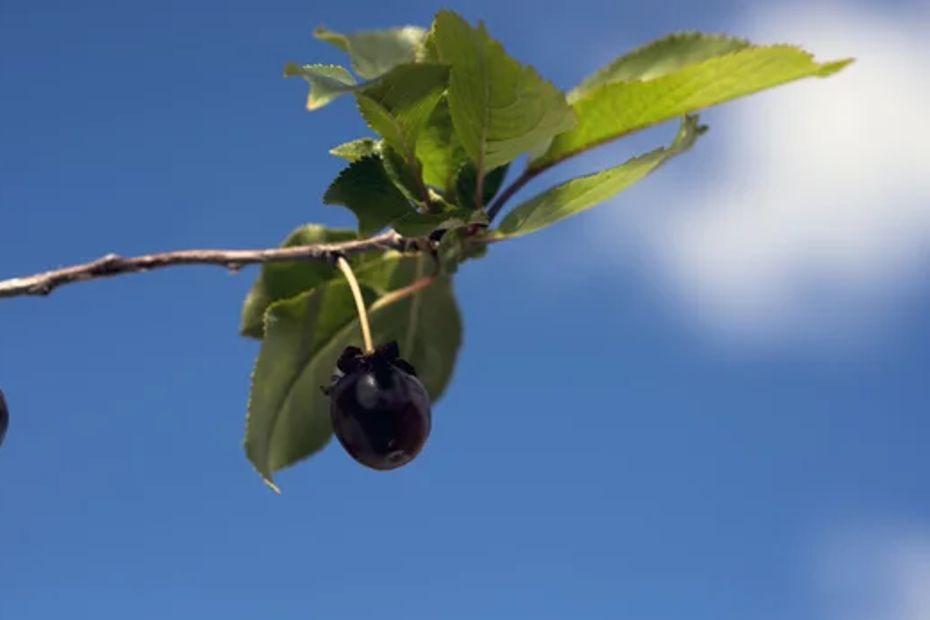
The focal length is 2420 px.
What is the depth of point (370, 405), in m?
0.39
